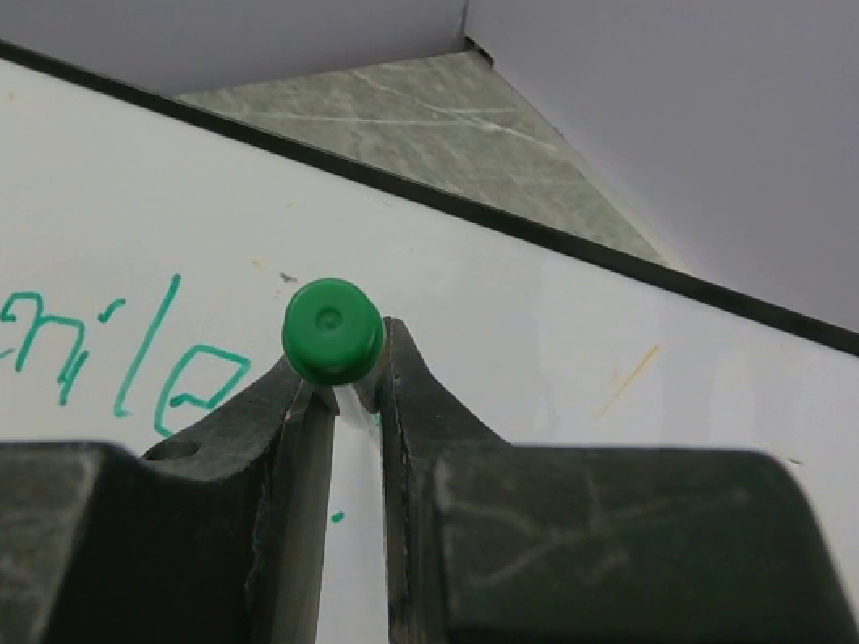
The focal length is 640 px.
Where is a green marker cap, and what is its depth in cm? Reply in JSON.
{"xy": [330, 324], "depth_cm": 9.5}
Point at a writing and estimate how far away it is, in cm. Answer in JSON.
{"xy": [25, 308], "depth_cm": 21.1}
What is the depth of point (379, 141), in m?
0.578
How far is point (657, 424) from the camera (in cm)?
17.7
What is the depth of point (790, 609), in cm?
2.9
